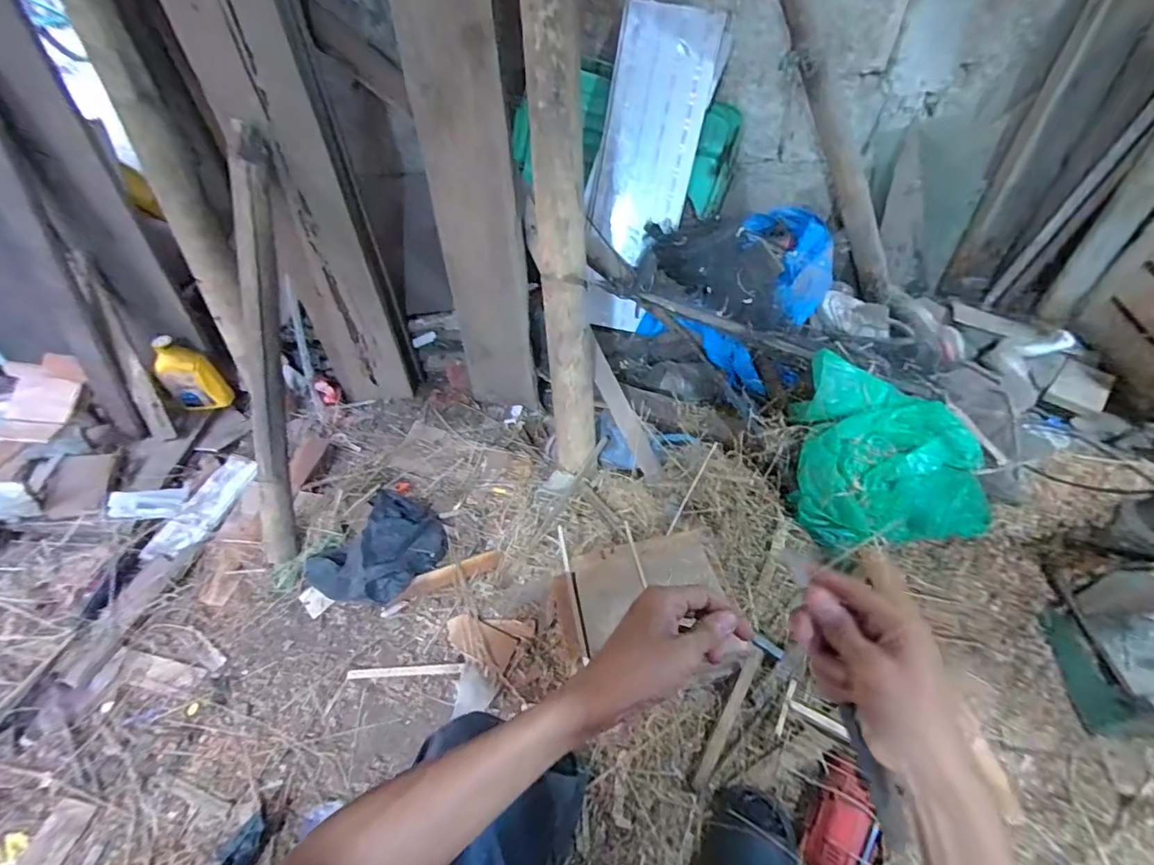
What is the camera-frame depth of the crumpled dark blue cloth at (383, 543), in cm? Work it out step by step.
Edges: (330, 599), (430, 505)
True size across the line of sight ≈ 26.6 cm
Size in the image = √((430 - 330)² + (599 - 505)²) = 137 px
Focal length ≈ 510 px
Distance = focal length · true size / size in the image = 510 · 26.6 / 137 = 99.0 cm
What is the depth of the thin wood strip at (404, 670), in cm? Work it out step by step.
Edges: (346, 674), (462, 669)
True size across the line of sight ≈ 20.0 cm
Size in the image = √((462 - 346)² + (674 - 669)²) = 116 px
Distance = focal length · true size / size in the image = 510 · 20.0 / 116 = 87.9 cm
